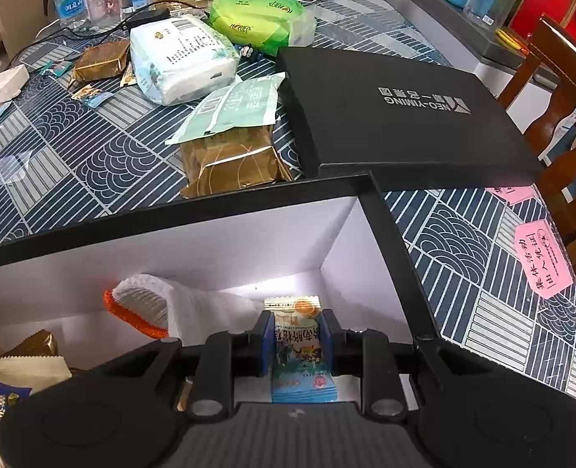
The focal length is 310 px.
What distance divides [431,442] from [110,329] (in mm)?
199

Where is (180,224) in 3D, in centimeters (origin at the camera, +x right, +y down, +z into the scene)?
(-4.5, -0.4, 12.4)

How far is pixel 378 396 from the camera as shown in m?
0.062

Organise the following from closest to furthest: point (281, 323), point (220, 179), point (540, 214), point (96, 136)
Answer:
point (281, 323), point (220, 179), point (96, 136), point (540, 214)

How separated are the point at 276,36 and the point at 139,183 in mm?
243

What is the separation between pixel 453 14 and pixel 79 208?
813 mm

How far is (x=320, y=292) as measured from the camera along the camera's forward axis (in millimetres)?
216

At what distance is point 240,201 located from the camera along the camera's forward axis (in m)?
0.127

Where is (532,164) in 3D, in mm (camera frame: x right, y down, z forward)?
(306, -90, 290)

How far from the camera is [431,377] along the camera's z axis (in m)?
0.067

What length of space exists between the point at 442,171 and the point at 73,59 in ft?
1.797

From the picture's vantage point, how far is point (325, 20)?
46.6cm

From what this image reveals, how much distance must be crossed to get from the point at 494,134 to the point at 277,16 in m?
0.304

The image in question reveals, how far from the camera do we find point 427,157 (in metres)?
0.257

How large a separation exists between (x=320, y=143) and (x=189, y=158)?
0.108 m

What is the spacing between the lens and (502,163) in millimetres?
278

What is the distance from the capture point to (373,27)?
1.577 ft

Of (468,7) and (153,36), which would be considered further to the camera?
(468,7)

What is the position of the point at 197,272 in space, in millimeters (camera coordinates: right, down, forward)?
(-50, 21, 165)

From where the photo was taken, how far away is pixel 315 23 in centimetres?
36.9

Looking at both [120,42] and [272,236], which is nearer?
[272,236]

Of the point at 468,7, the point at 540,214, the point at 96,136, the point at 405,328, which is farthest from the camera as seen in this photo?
the point at 468,7

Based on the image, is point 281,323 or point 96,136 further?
point 96,136
